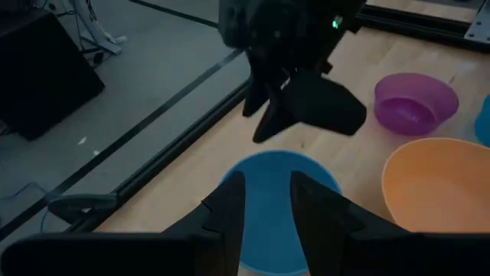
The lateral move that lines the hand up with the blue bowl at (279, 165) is 3.3cm to the right.
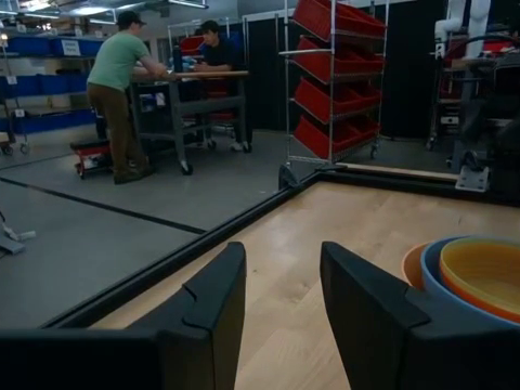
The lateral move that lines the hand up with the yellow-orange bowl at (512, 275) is 24.3cm to the right.
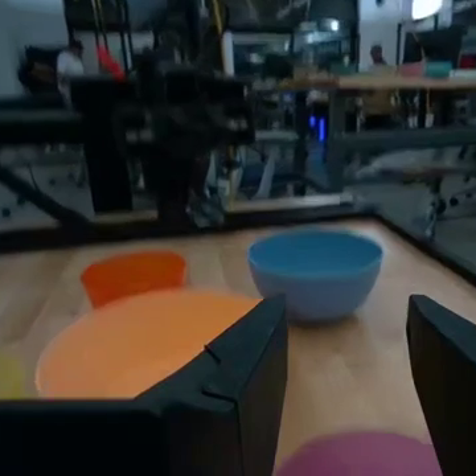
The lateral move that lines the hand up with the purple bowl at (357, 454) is 2.9cm to the right.
